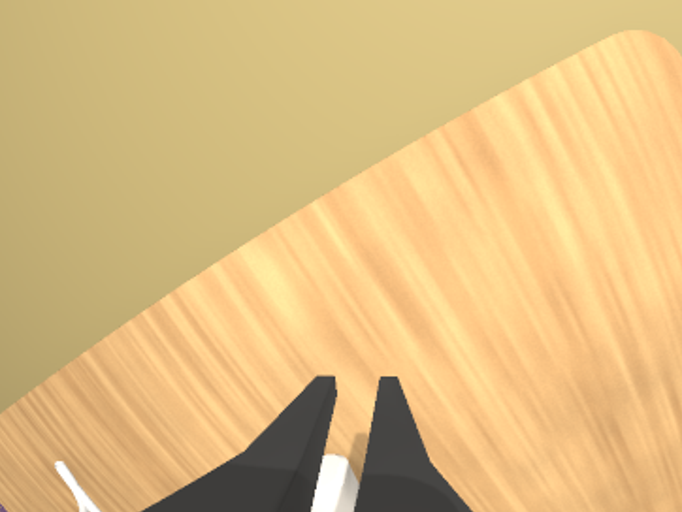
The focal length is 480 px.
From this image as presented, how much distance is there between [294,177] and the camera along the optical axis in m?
0.13

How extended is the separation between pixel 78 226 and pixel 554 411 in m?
0.17

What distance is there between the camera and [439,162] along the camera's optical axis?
11.7 cm

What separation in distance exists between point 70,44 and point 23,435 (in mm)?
186

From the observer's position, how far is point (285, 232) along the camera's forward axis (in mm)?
132

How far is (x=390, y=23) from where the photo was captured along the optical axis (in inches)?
4.29

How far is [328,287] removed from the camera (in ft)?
0.44

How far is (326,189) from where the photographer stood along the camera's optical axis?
0.414 feet

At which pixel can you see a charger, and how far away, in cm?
[334,501], 13.8 cm

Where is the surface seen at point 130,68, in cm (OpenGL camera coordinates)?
(-6.4, 5.4, -12.6)

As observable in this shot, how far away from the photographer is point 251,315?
143 mm

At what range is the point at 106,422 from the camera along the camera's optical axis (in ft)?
0.57

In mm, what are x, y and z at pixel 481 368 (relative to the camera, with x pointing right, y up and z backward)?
(41, -33, -134)
